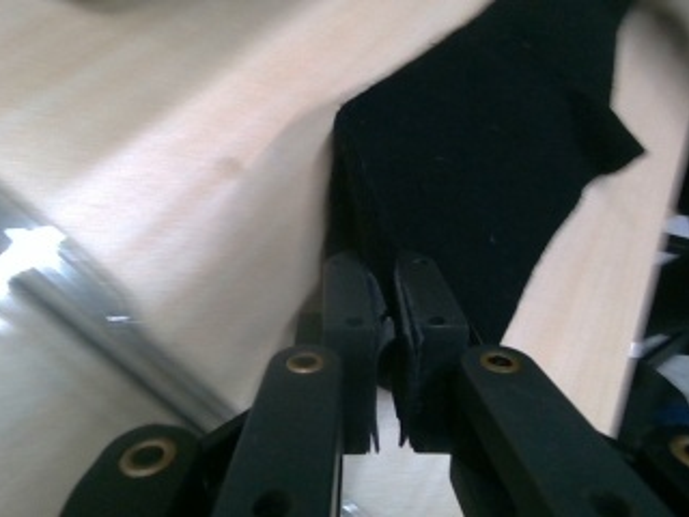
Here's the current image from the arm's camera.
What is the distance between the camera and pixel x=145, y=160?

About 10.4 cm.

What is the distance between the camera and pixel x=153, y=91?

About 11.0 cm.

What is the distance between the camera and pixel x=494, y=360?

About 7.2 cm.

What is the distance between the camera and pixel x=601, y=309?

About 18.0 cm.

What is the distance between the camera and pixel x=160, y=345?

About 9.6 cm.

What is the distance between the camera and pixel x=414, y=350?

About 7.5 cm.

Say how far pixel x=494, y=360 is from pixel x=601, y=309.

About 13.2 cm.

